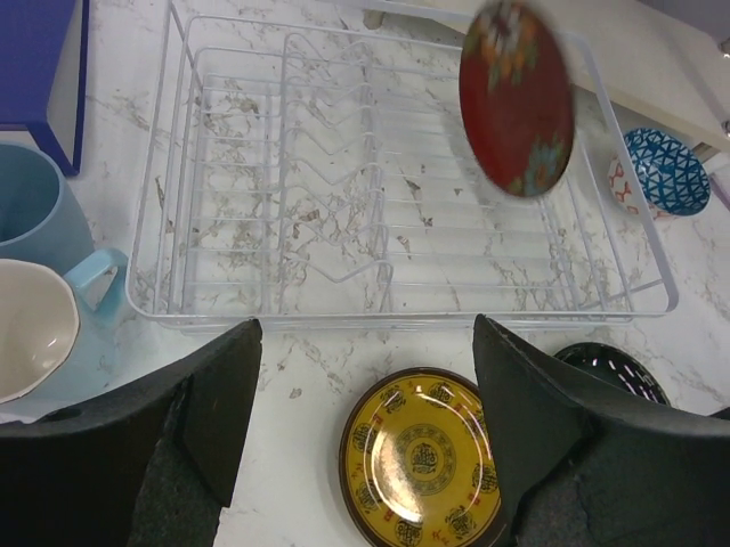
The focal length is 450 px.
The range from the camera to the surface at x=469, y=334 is 43 centimeters.
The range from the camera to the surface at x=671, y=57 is 57 centimeters.
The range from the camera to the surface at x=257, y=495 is 33 centimeters.
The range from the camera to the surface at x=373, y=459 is 36 centimeters.
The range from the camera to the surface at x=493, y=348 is 12 centimeters.
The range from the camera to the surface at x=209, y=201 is 42 centimeters.
